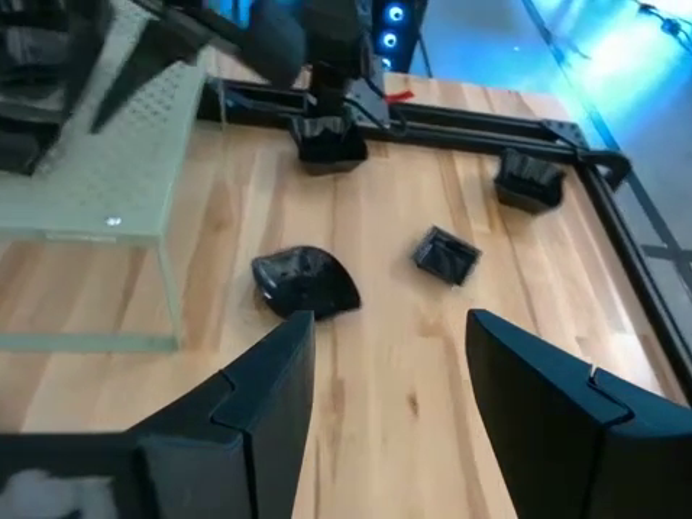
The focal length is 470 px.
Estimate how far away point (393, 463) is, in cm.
37.5
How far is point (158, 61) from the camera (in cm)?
26.0
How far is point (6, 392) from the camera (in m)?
0.360
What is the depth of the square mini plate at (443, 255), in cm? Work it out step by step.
True size ~ 6.0 cm
Opposite edges: (421, 243), (470, 270)
Size in pixels = sqrt((470 - 421)**2 + (270 - 243)**2) = 56 px
Depth = focal length * true size / size in pixels = 470 * 6.0 / 56 = 50.4 cm
